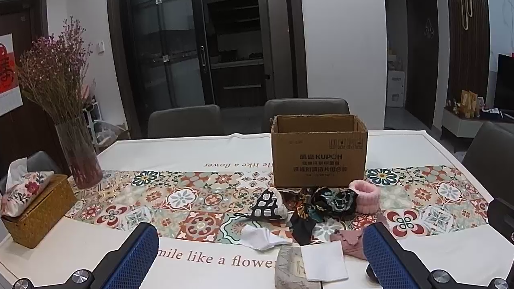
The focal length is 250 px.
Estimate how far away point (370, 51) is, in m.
1.49
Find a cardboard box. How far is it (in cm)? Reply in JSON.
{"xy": [322, 149], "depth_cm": 57.0}
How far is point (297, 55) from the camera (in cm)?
159.5
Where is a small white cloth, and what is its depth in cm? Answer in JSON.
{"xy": [324, 264], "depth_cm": 39.3}
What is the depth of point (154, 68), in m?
1.87
